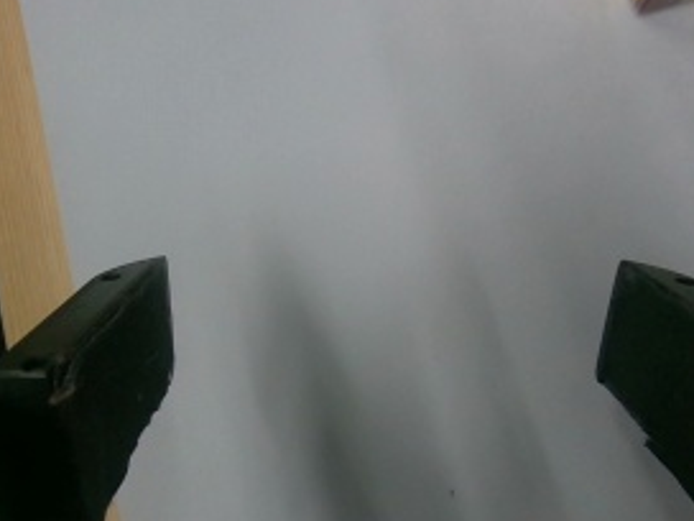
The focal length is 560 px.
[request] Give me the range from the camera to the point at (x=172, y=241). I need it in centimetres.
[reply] Somewhere near 14.9 cm.
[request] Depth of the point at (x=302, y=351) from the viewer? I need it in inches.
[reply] The point at (x=302, y=351) sits about 5.5 in away.
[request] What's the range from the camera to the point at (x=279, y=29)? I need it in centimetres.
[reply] Somewhere near 16.0 cm.
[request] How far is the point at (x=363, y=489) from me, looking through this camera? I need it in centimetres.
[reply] 13.2 cm or so.
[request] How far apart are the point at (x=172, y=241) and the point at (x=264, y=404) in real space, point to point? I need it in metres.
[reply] I get 0.050 m.
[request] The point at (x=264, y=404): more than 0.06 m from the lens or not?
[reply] Yes.
